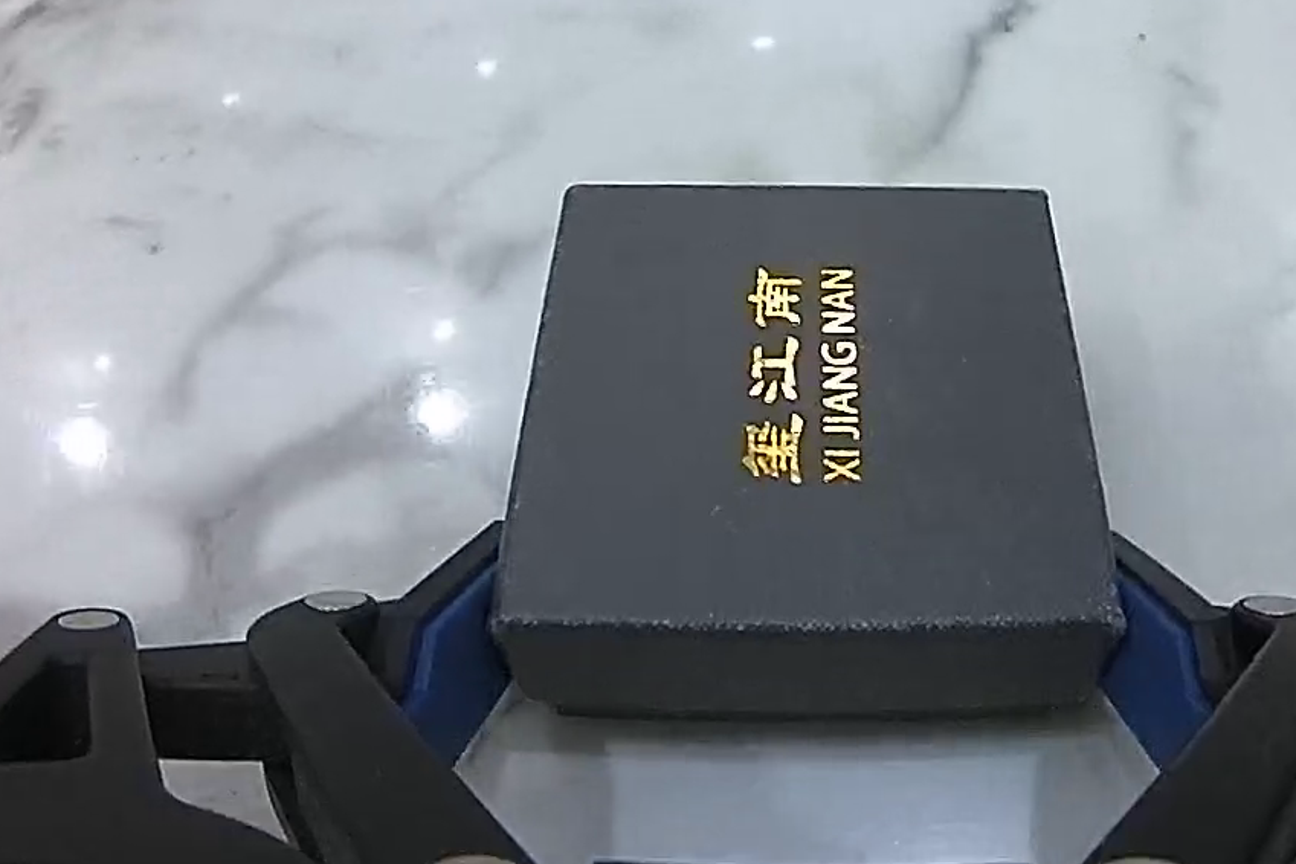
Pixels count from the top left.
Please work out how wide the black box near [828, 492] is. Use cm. Maybe 6.8 cm.
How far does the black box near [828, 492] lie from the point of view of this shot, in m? About 0.129 m.
